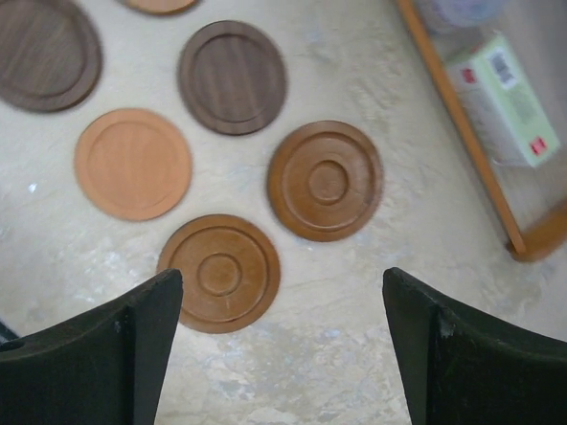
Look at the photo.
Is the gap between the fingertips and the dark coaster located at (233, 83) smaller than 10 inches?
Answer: Yes
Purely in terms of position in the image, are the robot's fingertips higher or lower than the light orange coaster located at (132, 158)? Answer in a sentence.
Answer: The robot's fingertips are lower in the image.
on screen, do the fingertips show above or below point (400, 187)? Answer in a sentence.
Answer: In the shot, the fingertips are below point (400, 187).
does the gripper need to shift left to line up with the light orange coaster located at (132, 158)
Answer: Yes
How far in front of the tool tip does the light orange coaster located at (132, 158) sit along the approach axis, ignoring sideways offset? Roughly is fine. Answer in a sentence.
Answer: For the fingertips to be even with the light orange coaster located at (132, 158), the arm must advance 16 centimetres.
